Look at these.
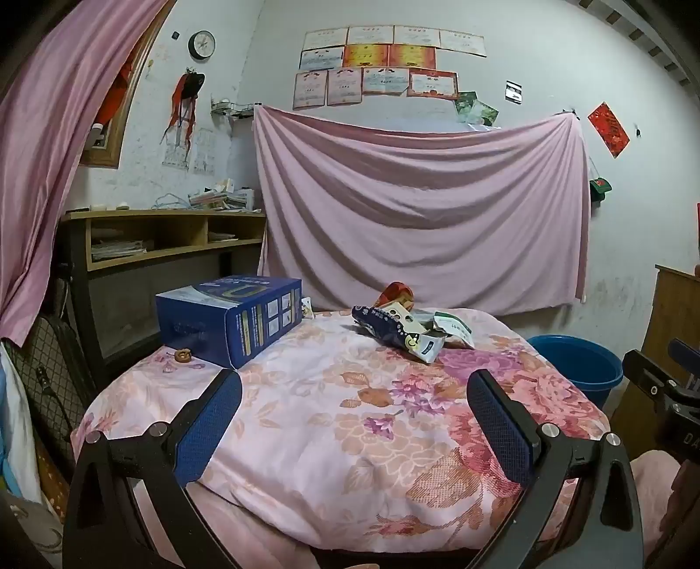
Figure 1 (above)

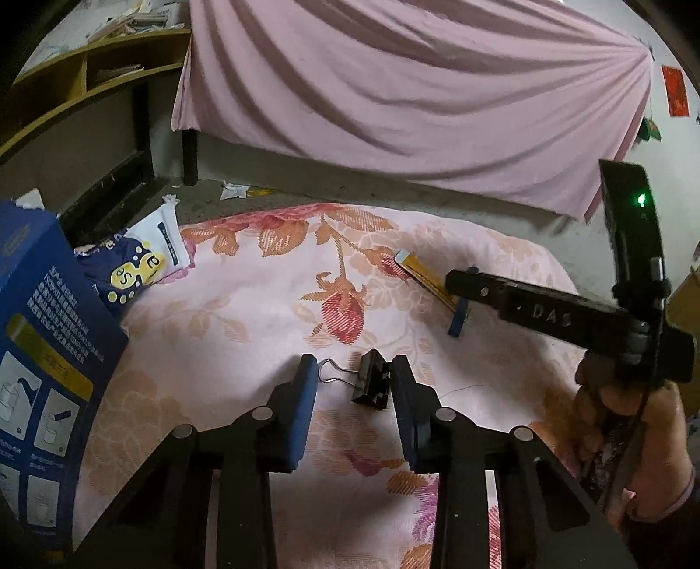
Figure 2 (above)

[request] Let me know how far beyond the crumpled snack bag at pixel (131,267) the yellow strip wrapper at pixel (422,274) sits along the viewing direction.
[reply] 84 millimetres.
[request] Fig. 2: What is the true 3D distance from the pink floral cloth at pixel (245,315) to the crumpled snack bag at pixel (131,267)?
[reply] 65 millimetres.
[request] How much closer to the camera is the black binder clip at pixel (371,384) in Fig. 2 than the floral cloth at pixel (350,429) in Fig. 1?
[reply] 81 millimetres.
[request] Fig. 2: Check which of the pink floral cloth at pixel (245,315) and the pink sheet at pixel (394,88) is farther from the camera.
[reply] The pink sheet.
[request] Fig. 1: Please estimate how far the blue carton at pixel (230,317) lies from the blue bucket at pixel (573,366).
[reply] 738 millimetres.
